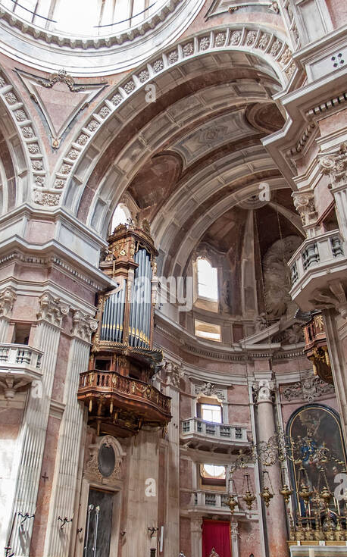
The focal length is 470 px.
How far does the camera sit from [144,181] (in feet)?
66.6

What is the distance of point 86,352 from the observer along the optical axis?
14.7 meters

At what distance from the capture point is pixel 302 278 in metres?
8.20

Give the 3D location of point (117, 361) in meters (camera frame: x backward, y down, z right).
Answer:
(-15.03, 2.73, -1.85)

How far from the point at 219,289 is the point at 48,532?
13780 millimetres

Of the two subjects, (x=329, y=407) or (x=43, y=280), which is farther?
(x=329, y=407)

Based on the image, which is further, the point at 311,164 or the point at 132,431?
the point at 132,431

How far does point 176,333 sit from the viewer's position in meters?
19.1

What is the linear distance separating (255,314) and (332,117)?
1325 cm

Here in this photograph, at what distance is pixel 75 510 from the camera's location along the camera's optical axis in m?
12.3

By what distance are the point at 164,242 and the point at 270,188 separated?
5466mm

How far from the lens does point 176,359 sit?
18718 mm

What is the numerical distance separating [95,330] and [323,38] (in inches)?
397

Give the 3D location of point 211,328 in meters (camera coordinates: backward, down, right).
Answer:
(-21.23, 2.34, 1.67)

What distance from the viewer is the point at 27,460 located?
37.1 feet

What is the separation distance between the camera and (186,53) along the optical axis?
16.5 metres

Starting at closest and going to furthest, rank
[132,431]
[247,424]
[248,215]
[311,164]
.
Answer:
[311,164], [132,431], [247,424], [248,215]

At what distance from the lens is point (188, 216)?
2109 centimetres

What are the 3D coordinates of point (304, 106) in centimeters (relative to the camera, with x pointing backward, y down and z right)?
(-963, -326, 252)

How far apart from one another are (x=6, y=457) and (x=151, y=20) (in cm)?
1580

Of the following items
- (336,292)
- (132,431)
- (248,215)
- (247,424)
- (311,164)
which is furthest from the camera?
(248,215)

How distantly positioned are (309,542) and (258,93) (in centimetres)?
1493

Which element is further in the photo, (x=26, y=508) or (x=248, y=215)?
(x=248, y=215)
